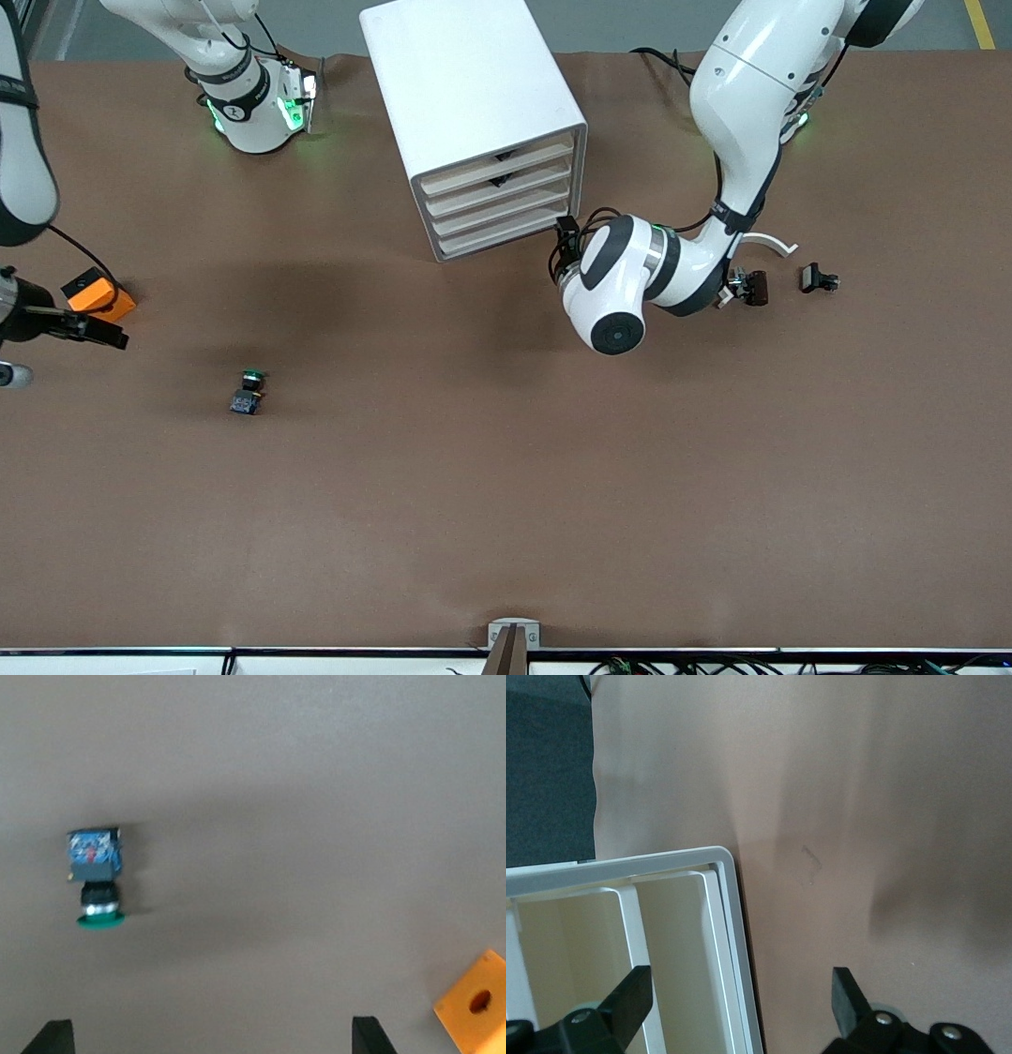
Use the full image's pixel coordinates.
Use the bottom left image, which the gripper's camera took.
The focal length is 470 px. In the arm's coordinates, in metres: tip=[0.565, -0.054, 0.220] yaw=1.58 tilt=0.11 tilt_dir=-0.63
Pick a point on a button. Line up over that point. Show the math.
Button: at (96, 879)
Where the gripper would land: (246, 870)
Error right in the image ≈ -0.118 m
Error up in the image ≈ -0.002 m
Image right, in the arm's axes = (cos(yaw), sin(yaw)) = (cos(1.58), sin(1.58)) = (-0.009, 1.000)
Image up, in the arm's axes = (-sin(yaw), cos(yaw)) = (-1.000, -0.009)
Move = error right × image right + error up × image up = -0.118 × (-0.009, 1.000) + (-0.002) × (-1.000, -0.009) = (0.003, -0.118) m
Goal = tip + move = (0.565, -0.054) + (0.003, -0.118) = (0.568, -0.172) m
Length of the move = √(0.003² + (-0.118)²) = 0.118 m
Lined up to begin with (within 0.02 m)? 0.118 ≥ 0.02, so no
